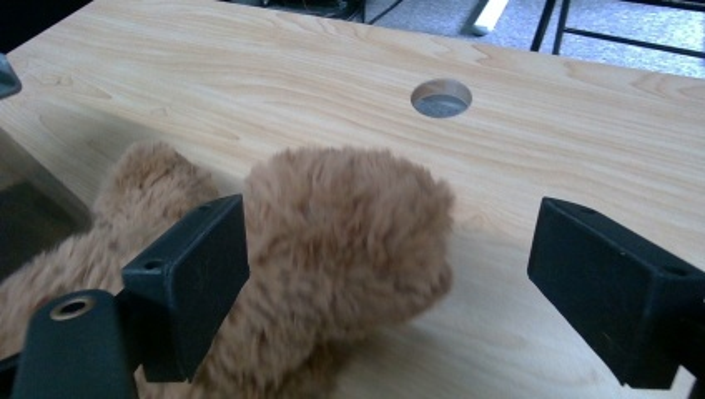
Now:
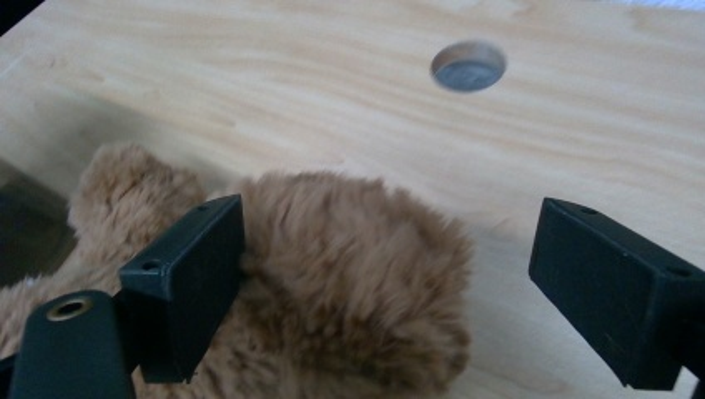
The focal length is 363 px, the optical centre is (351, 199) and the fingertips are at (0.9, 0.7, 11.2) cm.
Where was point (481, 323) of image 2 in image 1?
[457, 297]
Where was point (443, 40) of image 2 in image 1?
[419, 78]
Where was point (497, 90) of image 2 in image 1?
[466, 117]
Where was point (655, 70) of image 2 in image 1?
[585, 106]
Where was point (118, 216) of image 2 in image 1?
[153, 197]
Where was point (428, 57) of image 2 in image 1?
[408, 90]
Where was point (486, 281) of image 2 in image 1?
[461, 264]
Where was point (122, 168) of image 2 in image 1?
[156, 159]
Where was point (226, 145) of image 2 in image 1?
[232, 156]
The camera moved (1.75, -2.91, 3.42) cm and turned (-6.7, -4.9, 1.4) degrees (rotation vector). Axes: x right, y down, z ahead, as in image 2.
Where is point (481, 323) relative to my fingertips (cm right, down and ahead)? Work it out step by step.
Match in image 1: (457, 297)
Lens distortion: small
With the camera's turn undone = (457, 297) rotated by (6.7, 4.9, -1.4) degrees = (491, 252)
Disparity in y = 252 - 323 = -71 px
Pixels from centre = 252 - 199 = 53 px
Depth = (focal length · move down - pixels from centre · move ahead) / disparity = (363 · (-2.91) - 53 · 3.42) / (-71) = (-1056.33 - 181.26) / (-71) = -1237.59 / (-71) = 17.4 cm
Right of the camera = (x - centre x) · depth / focal length = (481 - 351) · 17.4 / 363 = 6.2 cm
Down from the camera = (y - centre y) · depth / focal length = (323 - 199) · 17.4 / 363 = 5.9 cm
From the fingertips = (right, down, depth) - fingertips = (6.2, 5.9, 17.4) - (0.9, 0.7, 11.2) = (5.3, 5.2, 6.2) cm
Would the fingertips close on that exact spot? no
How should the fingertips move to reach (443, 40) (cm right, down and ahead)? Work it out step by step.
Match in image 1: (419, 78)
Lens distortion: small
With the camera's turn undone = (419, 78) rotated by (6.7, 4.9, -1.4) degrees = (452, 23)
Disparity in y = 23 - 40 = -17 px
Pixels from centre = 23 - 199 = -176 px
Depth = (focal length · move down - pixels from centre · move ahead) / disparity = (363 · (-2.91) - (-176) · 3.42) / (-17) = (-1056.33 - (-601.92)) / (-17) = -454.41 / (-17) = 26.7 cm
Right of the camera = (x - centre x) · depth / focal length = (443 - 351) · 26.7 / 363 = 6.8 cm
Down from the camera = (y - centre y) · depth / focal length = (40 - 199) · 26.7 / 363 = -11.7 cm
From the fingertips = (right, down, depth) - fingertips = (6.8, -11.7, 26.7) - (0.9, 0.7, 11.2) = (5.9, -12.4, 15.5) cm
Would the fingertips close on that exact spot? no
